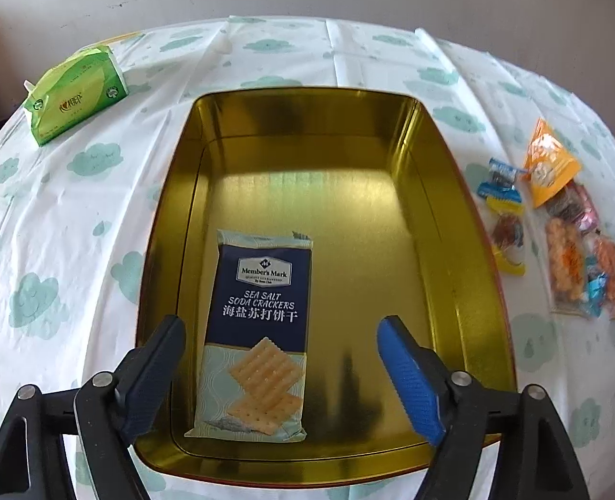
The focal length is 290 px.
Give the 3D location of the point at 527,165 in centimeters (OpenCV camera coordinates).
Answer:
(22.6, -8.2, 22.7)

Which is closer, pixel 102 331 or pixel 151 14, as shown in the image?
pixel 102 331

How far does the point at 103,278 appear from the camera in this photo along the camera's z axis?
0.167m

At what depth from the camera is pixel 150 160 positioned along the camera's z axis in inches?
8.56

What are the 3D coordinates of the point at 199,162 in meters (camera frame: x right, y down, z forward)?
(-0.080, -0.066, 0.203)

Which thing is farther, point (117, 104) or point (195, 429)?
point (117, 104)

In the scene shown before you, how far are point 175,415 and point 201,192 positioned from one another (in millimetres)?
149

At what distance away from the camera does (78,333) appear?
14.8cm

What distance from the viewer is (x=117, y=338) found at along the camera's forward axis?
151 millimetres

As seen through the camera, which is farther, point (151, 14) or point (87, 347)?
point (151, 14)

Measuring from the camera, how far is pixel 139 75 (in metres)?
0.294

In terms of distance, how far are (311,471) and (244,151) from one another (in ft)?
0.728

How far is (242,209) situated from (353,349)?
0.118 metres

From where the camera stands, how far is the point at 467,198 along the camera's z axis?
0.508 feet

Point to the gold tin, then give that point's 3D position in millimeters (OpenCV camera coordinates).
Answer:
(465, 223), at (95, -15, 157)

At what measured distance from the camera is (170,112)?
0.248m

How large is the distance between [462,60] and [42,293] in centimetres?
62.1

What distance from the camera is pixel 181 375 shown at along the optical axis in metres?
0.144
